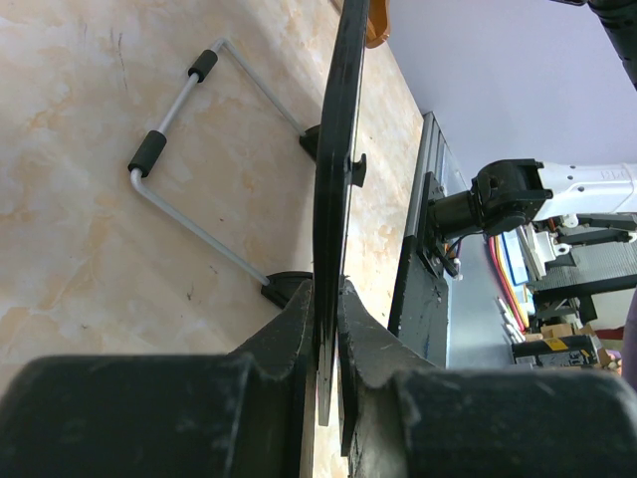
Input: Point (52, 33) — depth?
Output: The depth is 180 millimeters.
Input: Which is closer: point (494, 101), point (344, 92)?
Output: Point (344, 92) is nearer the lens.
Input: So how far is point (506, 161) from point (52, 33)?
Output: ~493 millimeters
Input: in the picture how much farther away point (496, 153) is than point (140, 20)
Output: Roughly 585 millimeters farther from the camera.
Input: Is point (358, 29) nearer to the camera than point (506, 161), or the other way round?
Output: Point (358, 29) sits closer.
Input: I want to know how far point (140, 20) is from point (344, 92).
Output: Estimated: 210 millimeters.
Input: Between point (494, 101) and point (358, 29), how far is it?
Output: Estimated: 758 millimeters.
